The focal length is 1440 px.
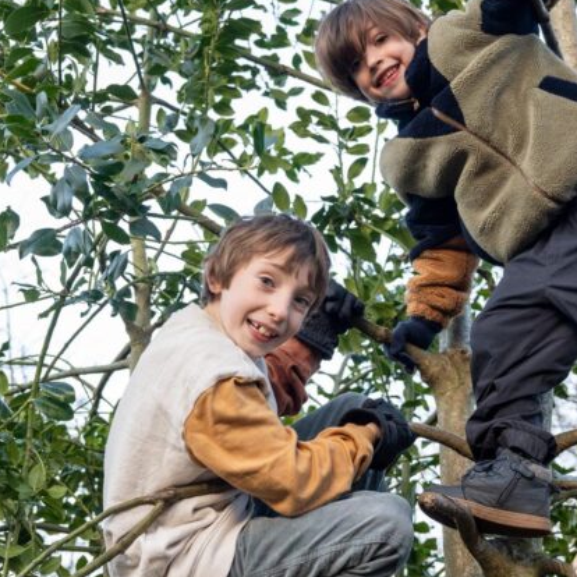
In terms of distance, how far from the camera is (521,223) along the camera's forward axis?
2789mm

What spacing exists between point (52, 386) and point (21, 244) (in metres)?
0.49

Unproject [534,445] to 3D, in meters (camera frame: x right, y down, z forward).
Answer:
(0.44, 0.28, 2.59)

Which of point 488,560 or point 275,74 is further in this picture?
point 275,74

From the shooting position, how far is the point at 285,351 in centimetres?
305

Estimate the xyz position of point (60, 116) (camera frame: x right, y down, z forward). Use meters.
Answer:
(-0.38, -0.29, 2.41)

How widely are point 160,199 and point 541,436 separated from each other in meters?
0.81

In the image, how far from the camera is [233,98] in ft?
12.6

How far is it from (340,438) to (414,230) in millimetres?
837

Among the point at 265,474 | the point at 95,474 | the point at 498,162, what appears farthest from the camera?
the point at 95,474

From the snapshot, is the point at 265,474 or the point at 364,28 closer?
the point at 265,474

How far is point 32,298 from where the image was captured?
2.63 m

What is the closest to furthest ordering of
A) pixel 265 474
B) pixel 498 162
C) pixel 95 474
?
pixel 265 474 → pixel 498 162 → pixel 95 474

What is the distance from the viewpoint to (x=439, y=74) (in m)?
2.92

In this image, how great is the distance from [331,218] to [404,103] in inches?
13.1

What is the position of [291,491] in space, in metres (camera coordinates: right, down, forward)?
(0.01, 0.33, 2.38)

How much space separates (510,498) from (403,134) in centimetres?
87

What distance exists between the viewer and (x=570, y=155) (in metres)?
2.72

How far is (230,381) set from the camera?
7.92ft

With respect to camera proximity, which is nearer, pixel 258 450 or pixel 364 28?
pixel 258 450

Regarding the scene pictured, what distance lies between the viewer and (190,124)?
2729mm

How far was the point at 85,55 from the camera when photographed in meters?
2.94

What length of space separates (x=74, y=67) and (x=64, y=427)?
0.87 metres
